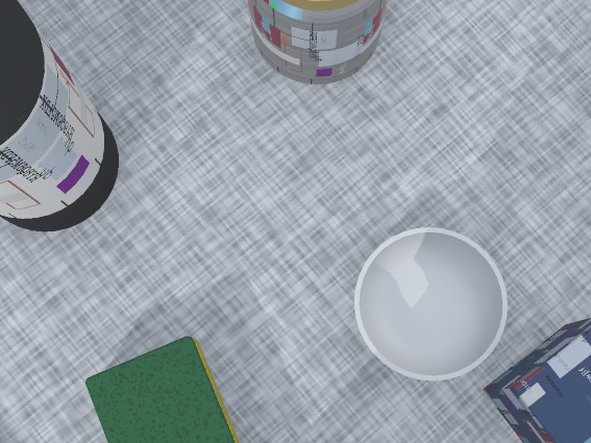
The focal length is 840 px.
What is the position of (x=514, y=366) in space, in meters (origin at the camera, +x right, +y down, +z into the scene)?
(0.133, 0.088, 0.503)

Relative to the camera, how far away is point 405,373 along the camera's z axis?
487 mm

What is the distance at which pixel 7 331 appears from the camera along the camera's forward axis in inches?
20.42

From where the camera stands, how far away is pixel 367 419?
50.6 centimetres

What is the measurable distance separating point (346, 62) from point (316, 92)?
0.04 m

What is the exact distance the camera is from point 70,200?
0.49 metres

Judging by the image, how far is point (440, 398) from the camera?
0.51 m

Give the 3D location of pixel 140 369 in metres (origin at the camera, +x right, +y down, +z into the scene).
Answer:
(-0.088, 0.084, 0.481)

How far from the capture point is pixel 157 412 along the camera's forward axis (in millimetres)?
476

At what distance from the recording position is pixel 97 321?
0.52 m

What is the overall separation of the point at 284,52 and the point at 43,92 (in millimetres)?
165

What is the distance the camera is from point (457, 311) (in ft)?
1.69
